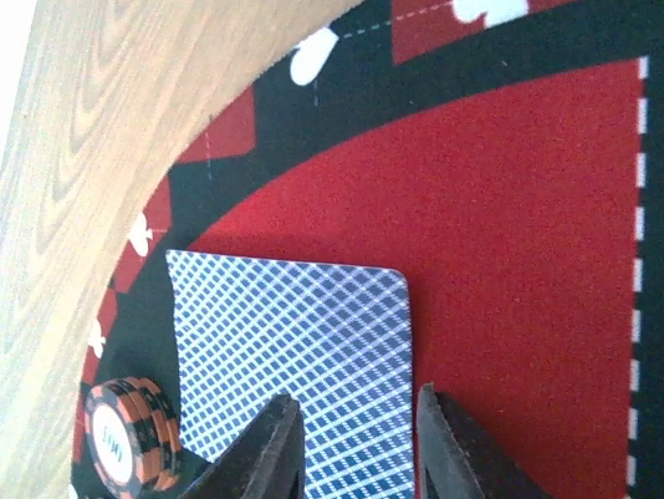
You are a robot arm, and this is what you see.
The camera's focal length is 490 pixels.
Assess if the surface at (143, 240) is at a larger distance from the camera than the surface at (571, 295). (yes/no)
Yes
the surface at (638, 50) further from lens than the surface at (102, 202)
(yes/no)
No
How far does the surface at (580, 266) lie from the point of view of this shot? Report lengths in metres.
About 0.074 meters from the camera.
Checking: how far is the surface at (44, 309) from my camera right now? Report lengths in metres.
Roughly 0.242 meters.
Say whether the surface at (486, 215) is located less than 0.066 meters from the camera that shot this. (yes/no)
No
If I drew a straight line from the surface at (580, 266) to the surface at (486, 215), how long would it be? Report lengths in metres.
They're about 0.018 meters apart.
